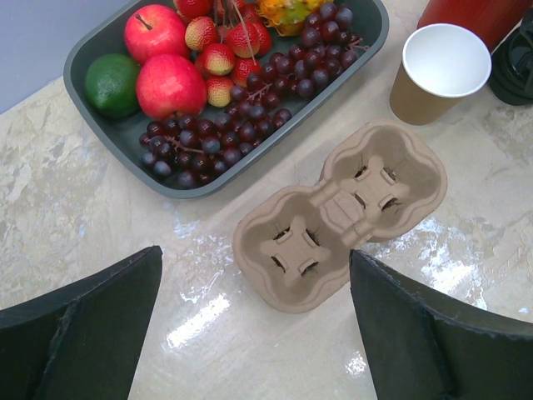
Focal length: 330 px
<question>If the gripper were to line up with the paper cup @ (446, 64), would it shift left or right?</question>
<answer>right</answer>
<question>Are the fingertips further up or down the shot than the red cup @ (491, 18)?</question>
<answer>down</answer>
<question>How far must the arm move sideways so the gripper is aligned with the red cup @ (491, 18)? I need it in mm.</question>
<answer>right: 254 millimetres</answer>
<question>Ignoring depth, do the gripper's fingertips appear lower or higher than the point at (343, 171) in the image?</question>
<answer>lower</answer>
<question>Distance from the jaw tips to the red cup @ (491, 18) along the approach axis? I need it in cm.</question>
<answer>around 30.6 centimetres</answer>
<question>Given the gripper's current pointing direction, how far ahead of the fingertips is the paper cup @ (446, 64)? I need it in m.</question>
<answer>around 0.246 metres</answer>
